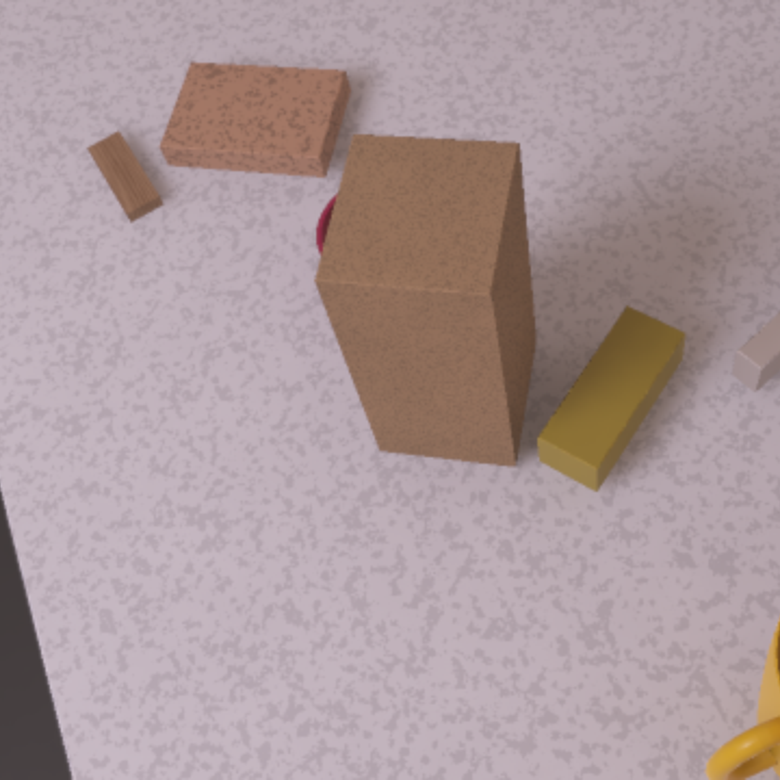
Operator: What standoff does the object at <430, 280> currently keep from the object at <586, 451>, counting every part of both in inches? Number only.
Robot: 0.5
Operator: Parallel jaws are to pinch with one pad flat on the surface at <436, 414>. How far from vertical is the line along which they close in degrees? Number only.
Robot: 90
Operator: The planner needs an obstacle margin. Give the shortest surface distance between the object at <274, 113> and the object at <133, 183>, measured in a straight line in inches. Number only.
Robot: 0.6
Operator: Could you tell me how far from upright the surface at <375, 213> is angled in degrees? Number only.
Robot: 90
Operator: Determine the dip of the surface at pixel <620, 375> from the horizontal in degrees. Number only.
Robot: 0
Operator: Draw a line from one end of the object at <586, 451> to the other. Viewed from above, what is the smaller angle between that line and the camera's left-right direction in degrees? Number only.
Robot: 55
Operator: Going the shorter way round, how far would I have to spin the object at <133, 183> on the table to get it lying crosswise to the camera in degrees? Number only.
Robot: 60
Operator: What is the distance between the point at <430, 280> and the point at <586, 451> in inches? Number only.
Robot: 6.4
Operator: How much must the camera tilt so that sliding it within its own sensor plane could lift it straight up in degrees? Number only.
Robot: 61
